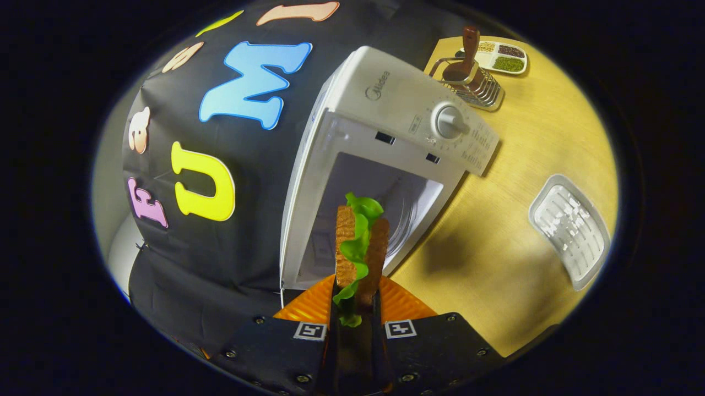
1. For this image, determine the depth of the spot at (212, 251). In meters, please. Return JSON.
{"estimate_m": 0.527}
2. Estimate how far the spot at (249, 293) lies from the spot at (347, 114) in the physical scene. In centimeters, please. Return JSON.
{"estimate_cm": 84.1}
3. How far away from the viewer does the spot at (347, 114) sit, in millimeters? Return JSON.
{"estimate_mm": 128}
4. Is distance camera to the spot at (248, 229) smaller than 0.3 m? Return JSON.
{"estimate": false}
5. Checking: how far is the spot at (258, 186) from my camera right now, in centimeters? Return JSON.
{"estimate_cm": 52.2}
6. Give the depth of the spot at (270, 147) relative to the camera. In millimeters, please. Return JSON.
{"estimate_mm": 467}
